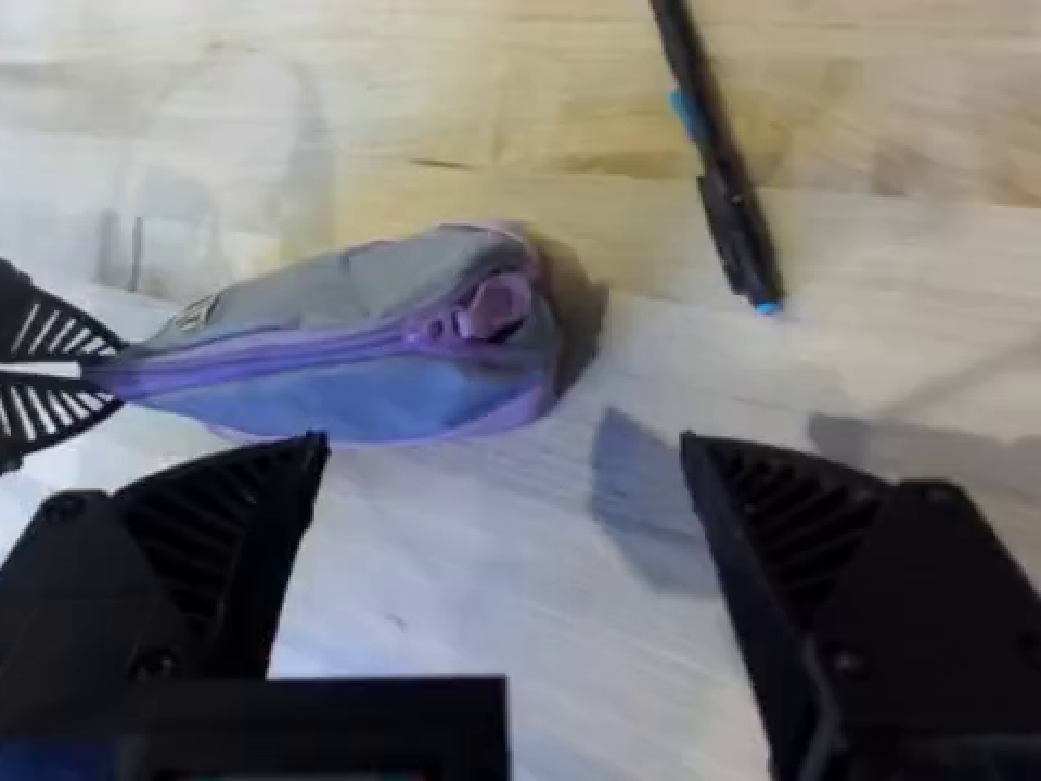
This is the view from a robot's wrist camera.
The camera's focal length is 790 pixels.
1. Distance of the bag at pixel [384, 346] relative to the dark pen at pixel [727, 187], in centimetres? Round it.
Just about 14cm.
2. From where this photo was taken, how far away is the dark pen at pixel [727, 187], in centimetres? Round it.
Its depth is about 29cm.
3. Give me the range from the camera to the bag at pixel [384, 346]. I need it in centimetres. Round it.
Around 26cm.
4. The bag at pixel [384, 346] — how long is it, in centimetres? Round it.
around 17cm
